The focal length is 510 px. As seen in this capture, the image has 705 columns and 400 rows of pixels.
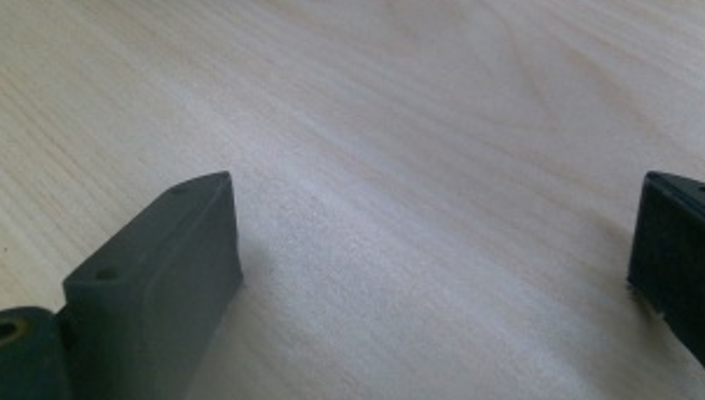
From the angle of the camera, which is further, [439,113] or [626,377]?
[439,113]

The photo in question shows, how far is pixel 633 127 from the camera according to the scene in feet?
0.37

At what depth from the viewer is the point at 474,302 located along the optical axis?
9.9 centimetres

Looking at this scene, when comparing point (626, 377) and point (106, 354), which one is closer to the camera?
point (106, 354)

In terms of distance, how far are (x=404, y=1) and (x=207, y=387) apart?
0.341 feet

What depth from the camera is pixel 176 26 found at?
0.14 m

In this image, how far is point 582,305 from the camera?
9.7 centimetres

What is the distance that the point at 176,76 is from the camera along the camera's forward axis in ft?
0.42

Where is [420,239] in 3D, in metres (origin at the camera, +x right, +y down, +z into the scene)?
(0.014, 0.008, 0.106)

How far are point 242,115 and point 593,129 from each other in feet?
0.27

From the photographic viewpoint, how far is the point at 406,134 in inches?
4.59

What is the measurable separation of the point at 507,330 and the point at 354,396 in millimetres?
31

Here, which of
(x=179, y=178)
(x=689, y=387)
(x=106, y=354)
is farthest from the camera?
(x=179, y=178)

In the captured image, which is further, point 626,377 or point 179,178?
point 179,178

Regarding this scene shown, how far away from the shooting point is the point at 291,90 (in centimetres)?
12.5

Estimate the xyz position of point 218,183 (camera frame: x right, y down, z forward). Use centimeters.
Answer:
(-2.2, -0.3, 8.6)

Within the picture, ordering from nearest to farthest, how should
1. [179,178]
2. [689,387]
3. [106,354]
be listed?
[106,354]
[689,387]
[179,178]

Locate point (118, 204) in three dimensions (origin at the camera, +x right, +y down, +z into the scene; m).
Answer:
(-0.051, 0.001, 0.115)

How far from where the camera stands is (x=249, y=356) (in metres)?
0.10

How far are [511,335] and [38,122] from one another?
11.8 cm

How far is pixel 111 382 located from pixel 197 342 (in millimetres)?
14

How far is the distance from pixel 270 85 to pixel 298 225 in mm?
38

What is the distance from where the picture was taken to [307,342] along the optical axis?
99 millimetres
